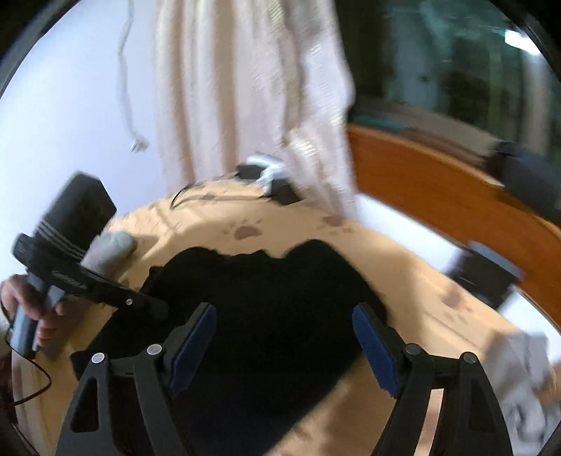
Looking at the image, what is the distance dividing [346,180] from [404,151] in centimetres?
11.5

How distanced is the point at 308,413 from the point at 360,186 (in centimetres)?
32.1

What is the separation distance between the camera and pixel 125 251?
0.927ft

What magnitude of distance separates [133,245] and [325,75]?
44.4 centimetres

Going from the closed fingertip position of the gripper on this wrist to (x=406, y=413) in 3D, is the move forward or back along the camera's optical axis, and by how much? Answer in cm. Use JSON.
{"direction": "back", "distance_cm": 8.8}

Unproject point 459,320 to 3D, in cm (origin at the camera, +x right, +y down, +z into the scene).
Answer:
(23.3, 9.8, 20.3)

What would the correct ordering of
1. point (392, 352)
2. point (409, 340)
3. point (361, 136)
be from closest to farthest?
point (392, 352) → point (409, 340) → point (361, 136)

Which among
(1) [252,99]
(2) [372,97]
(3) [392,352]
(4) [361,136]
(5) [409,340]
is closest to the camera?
(3) [392,352]

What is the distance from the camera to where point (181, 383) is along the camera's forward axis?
64mm

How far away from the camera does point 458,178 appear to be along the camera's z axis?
0.187 meters

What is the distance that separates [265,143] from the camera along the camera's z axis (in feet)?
1.554

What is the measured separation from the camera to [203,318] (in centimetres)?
9.5

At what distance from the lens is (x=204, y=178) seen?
0.641 meters

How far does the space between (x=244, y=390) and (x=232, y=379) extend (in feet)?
0.047

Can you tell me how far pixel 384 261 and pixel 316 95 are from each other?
285 mm

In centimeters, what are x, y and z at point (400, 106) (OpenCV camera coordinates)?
(22.0, -26.7, 30.1)

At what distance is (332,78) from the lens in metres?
0.279

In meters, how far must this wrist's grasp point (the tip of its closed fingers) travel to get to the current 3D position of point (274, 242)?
0.211

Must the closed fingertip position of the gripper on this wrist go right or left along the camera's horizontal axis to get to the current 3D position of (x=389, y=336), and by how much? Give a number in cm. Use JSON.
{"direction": "right", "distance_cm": 4.5}

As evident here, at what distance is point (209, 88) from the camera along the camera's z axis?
0.424m

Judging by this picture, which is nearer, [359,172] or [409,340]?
[409,340]

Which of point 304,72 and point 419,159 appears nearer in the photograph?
point 419,159

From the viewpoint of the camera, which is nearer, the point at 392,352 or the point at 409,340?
the point at 392,352

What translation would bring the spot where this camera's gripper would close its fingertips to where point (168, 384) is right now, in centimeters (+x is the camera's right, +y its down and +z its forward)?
(-4.2, 1.1, -7.3)

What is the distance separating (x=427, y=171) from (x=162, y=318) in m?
0.356

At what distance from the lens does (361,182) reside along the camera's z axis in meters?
0.321

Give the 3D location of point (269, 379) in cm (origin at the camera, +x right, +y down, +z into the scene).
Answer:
(-1.3, 11.2, 15.8)
